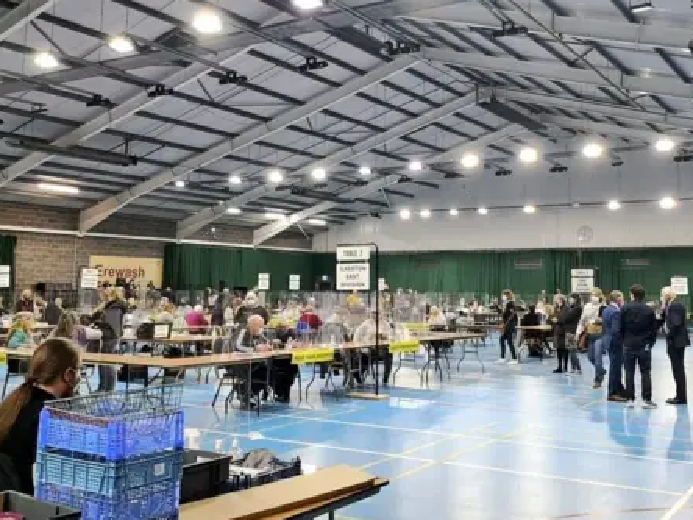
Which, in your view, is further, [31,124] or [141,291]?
[141,291]

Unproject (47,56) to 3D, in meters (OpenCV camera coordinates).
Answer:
(-4.31, -2.93, 10.09)

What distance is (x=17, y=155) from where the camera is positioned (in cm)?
1737

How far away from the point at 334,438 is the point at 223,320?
8.57 meters

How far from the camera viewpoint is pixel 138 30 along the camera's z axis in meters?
11.7

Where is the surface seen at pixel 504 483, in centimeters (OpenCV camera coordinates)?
(120, 169, 510)

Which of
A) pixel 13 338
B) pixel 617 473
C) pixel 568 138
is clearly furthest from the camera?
pixel 568 138

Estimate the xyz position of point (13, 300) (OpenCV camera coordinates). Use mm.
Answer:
(-8694, 1064, 18242)

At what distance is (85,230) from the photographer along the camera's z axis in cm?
2206

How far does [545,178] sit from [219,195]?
11928 mm

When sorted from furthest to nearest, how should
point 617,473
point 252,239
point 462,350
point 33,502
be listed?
point 252,239 > point 462,350 > point 617,473 > point 33,502

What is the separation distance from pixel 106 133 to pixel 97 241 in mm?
7077

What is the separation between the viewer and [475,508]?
14.7 ft

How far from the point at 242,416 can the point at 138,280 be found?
16.7 m

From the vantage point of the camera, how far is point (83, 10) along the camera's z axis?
10873 mm

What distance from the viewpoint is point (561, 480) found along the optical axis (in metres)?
5.19

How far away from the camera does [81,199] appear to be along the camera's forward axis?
21.4 m

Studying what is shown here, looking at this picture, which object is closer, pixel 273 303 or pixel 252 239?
pixel 273 303

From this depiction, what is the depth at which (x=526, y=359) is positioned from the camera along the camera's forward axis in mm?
14838

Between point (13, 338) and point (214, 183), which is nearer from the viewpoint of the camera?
point (13, 338)

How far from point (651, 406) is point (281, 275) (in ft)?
73.4

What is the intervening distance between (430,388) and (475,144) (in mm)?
12688

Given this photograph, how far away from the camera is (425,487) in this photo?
16.4 ft
